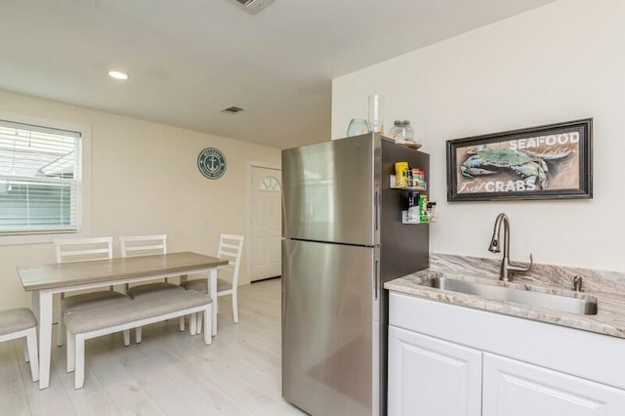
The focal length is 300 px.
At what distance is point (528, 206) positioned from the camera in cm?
170

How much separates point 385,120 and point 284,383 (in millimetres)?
1958

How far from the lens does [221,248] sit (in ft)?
12.1

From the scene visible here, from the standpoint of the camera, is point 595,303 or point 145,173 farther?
point 145,173

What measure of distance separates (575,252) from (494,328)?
0.70 meters

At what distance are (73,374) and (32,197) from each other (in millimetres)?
1965

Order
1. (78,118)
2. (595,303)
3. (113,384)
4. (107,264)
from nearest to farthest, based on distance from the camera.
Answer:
(595,303) < (113,384) < (107,264) < (78,118)

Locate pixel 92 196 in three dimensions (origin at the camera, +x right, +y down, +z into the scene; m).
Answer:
(-2.51, -0.13, 3.45)

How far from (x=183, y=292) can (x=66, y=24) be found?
2.20 meters

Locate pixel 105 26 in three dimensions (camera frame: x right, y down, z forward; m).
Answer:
(-1.27, -1.11, 1.86)

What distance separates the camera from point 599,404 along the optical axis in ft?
3.50

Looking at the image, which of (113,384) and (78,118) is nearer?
(113,384)

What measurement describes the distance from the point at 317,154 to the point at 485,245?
1.15 metres

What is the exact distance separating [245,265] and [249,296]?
0.78 metres

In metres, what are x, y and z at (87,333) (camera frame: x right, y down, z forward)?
(-1.59, 0.88, 2.14)

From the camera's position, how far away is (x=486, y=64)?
72.3 inches

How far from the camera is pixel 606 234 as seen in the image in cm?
148

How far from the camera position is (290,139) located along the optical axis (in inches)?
191

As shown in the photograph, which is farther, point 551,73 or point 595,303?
point 551,73

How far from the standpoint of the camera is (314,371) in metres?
1.77

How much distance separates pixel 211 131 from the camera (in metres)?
4.38

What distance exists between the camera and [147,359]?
2.51 metres

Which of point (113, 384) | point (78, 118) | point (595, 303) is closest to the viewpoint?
point (595, 303)
